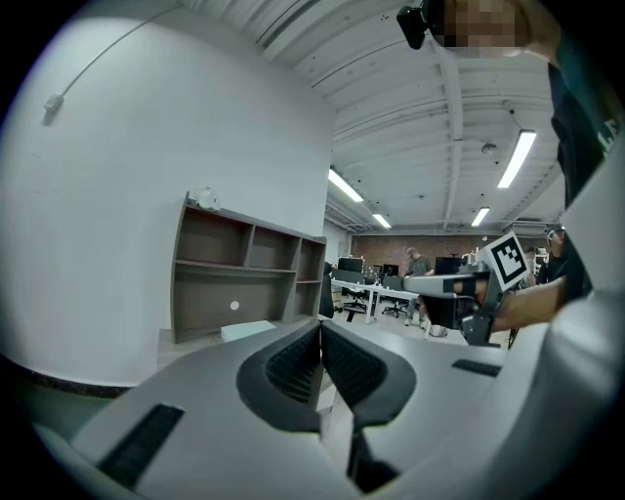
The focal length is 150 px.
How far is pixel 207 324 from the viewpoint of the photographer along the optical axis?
607 millimetres

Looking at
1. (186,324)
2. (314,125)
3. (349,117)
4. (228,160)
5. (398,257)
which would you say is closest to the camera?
(186,324)

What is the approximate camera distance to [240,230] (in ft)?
2.45

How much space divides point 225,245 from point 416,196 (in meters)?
3.92

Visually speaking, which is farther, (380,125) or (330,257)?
(330,257)

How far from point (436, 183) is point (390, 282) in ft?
7.32

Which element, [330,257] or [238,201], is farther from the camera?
[330,257]

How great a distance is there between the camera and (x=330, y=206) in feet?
12.80

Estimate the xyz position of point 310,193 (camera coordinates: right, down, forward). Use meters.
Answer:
(-0.034, -0.449, 1.129)

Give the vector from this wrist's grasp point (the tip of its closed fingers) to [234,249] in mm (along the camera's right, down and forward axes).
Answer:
(-429, -57, 617)

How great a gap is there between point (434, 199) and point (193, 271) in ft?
14.44

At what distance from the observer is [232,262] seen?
0.72 metres

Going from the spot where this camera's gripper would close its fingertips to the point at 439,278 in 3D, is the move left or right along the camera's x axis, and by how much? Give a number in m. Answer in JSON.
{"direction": "right", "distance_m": 0.163}

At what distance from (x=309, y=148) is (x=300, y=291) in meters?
1.17

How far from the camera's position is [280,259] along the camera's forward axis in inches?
37.55

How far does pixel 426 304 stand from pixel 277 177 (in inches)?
39.46

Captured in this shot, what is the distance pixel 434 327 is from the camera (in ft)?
6.74

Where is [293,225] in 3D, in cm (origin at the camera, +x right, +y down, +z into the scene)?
(-14.8, -17.8, 102.6)

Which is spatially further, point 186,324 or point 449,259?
point 449,259

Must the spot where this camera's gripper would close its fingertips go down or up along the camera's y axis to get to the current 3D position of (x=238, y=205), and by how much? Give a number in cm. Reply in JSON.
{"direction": "up", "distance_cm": 29.7}

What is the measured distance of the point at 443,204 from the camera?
117.45 inches

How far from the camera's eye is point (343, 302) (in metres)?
3.97

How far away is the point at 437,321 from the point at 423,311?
1.40 inches

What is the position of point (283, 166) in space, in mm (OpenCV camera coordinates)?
(-212, -580, 929)

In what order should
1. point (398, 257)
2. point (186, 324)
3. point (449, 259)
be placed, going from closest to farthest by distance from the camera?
point (186, 324)
point (449, 259)
point (398, 257)

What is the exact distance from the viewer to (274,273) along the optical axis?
36.02 inches

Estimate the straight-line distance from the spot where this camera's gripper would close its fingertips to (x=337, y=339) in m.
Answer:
0.02
